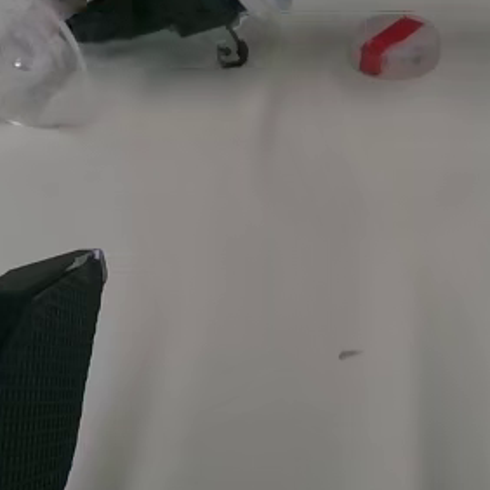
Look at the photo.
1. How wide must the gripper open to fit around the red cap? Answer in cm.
3.7
